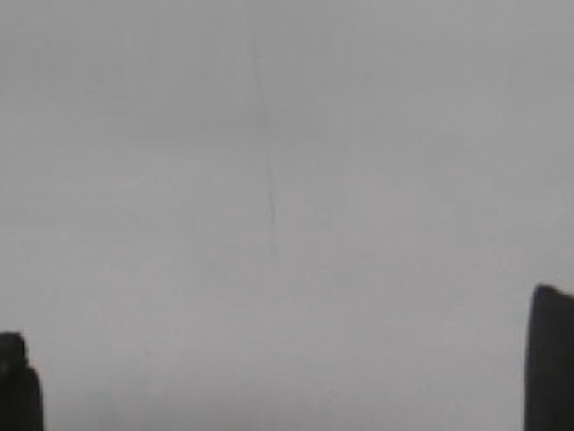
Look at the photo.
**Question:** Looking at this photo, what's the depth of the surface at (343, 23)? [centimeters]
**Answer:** The estimated depth of the surface at (343, 23) from the camera is 28.8 cm.

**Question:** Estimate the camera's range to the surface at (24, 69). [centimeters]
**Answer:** Along the camera's viewing axis, the surface at (24, 69) is 29.5 cm out.

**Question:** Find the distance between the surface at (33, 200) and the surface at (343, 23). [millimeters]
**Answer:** Measured point to point, the surface at (33, 200) and the surface at (343, 23) are 134 mm apart.

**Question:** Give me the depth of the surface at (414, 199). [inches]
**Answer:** The z-distance from the camera to the surface at (414, 199) is 12.6 in.

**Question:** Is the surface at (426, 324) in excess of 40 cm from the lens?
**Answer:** No.

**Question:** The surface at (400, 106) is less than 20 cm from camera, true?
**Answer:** No.

